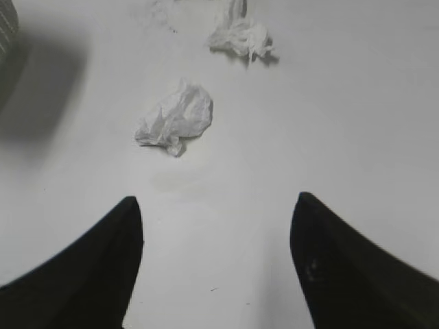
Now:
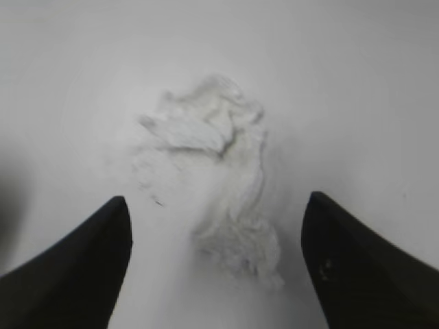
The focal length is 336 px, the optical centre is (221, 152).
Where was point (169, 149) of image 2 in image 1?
out of view
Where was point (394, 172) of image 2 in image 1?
out of view
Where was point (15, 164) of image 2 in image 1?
[84, 21]
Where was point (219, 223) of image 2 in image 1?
[224, 16]
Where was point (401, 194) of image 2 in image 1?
out of view
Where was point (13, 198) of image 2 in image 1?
[85, 41]
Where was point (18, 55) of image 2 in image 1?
out of view
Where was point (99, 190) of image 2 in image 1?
[140, 24]
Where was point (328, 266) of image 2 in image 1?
on the gripper
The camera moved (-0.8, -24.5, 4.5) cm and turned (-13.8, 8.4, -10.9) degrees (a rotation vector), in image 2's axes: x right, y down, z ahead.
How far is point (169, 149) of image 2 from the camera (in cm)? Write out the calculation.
In image 1: out of view, so can't triangulate
Depth ≈ 23.9 cm
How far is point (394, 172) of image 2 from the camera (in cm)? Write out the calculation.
In image 1: out of view, so can't triangulate
Depth ≈ 24.6 cm
